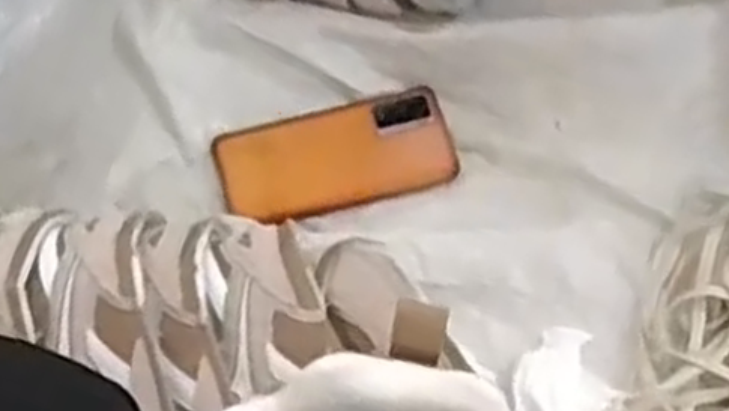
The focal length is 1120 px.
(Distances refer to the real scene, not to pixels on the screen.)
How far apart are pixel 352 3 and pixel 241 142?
132 millimetres

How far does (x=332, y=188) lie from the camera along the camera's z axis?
77.5 centimetres

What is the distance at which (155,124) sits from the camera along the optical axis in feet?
2.610

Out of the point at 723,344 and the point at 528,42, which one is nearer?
the point at 723,344

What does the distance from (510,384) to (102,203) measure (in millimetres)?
303

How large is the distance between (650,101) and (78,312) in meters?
0.410

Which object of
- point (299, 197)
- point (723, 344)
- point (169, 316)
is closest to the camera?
point (169, 316)

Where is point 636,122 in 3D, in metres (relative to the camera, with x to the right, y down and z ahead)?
(0.186, -0.057, 0.770)

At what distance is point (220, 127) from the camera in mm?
800

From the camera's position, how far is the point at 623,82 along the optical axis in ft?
2.550

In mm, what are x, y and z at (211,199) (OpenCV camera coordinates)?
(-107, -4, 775)

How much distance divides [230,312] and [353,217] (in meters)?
0.183

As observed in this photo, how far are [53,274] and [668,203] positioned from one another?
16.01 inches

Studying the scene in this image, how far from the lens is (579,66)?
0.789 m

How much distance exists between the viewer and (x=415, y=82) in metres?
0.815

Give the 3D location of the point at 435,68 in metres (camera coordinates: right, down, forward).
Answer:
(0.051, -0.100, 0.812)

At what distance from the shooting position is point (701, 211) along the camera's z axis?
0.759m

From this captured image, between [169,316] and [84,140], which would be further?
[84,140]

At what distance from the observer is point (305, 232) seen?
29.41 inches

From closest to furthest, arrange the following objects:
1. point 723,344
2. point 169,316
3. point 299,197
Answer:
point 169,316 < point 723,344 < point 299,197

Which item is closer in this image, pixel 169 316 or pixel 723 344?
pixel 169 316

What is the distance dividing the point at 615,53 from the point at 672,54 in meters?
0.038

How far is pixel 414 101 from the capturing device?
80.9cm
